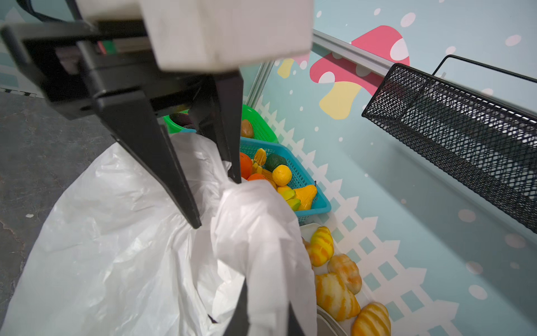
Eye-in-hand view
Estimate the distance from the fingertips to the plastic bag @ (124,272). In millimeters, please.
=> 89 millimeters
